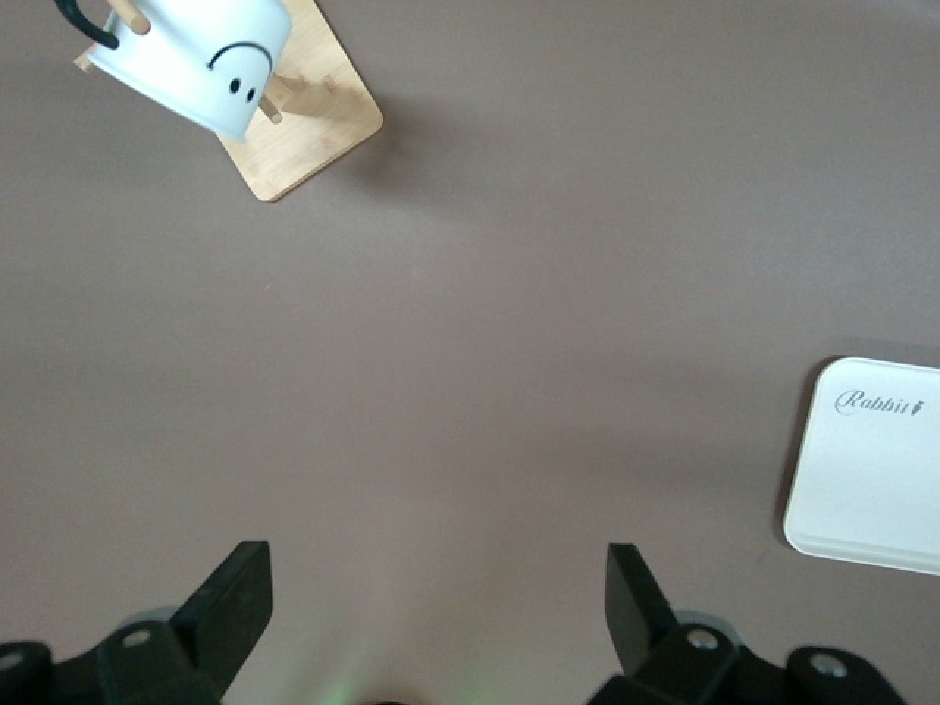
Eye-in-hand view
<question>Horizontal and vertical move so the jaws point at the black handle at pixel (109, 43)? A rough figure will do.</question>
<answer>18cm to the left, then 21cm up</answer>
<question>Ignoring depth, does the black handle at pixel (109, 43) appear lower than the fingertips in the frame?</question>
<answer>nope</answer>
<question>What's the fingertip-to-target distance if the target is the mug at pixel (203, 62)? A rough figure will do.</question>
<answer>30cm</answer>
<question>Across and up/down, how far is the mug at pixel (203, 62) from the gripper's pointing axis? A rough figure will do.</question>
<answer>14cm to the left, then 21cm up</answer>
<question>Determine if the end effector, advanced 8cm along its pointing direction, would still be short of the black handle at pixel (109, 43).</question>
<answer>yep</answer>
